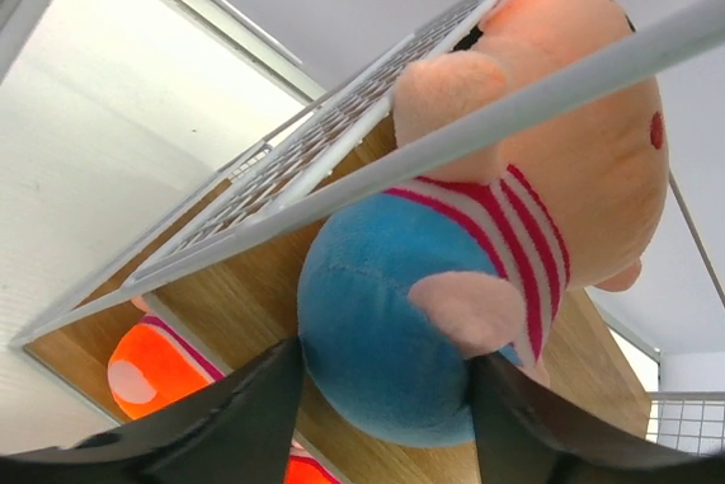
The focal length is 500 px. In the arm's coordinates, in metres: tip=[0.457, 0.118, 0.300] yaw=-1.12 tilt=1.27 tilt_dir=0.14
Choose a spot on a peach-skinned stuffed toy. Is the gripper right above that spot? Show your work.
Peach-skinned stuffed toy: at (447, 268)
Going straight down, the gripper lands at: (386, 347)
Error right in the image ≈ -0.010 m (as if seen from straight overhead; perspective puts the point's pixel right of the landing spot)
Error up in the image ≈ 0.015 m
Image right, in the arm's axes = (cos(yaw), sin(yaw)) = (cos(-1.12), sin(-1.12)) = (0.436, -0.900)
Image up, in the arm's axes = (-sin(yaw), cos(yaw)) = (0.900, 0.436)
Move = error right × image right + error up × image up = -0.010 × (0.436, -0.900) + 0.015 × (0.900, 0.436) = (0.009, 0.016) m
Goal = tip + move = (0.457, 0.118) + (0.009, 0.016) = (0.466, 0.134) m
Length of the move = √(0.009² + 0.016²) = 0.018 m
Lined up (within 0.02 m)? 0.018 < 0.02, so yes
